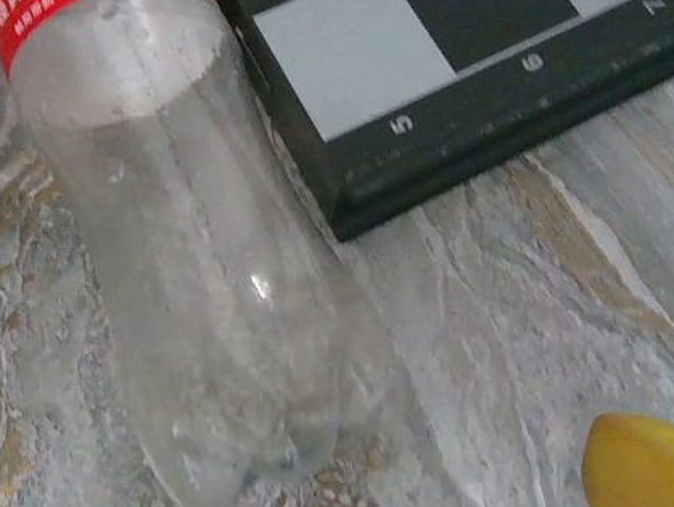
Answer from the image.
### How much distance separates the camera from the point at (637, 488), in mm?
88

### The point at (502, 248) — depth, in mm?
197

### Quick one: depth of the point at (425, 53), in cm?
16.6

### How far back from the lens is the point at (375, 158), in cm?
15.7

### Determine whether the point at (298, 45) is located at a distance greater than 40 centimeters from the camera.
Nope

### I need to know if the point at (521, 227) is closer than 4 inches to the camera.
Nope

